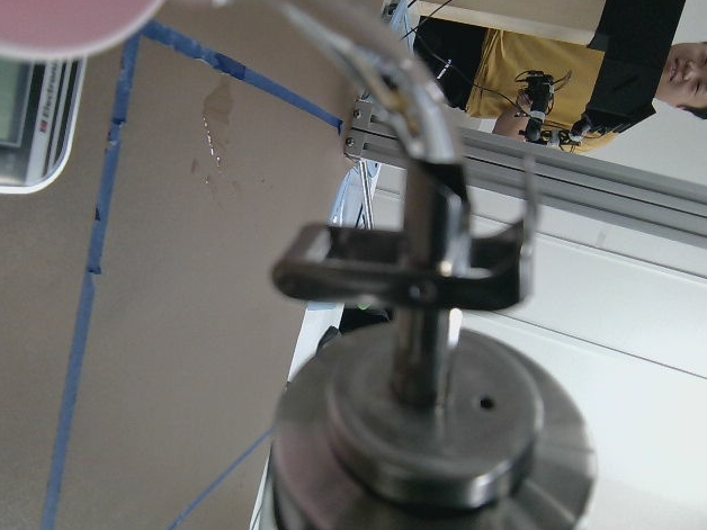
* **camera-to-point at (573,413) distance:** 16.0 cm
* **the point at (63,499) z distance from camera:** 31.1 cm
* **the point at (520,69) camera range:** 150.0 cm
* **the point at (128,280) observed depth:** 30.8 cm
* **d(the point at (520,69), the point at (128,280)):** 146.0 cm
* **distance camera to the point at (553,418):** 15.7 cm
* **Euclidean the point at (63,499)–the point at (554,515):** 29.5 cm
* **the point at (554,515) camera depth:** 13.5 cm
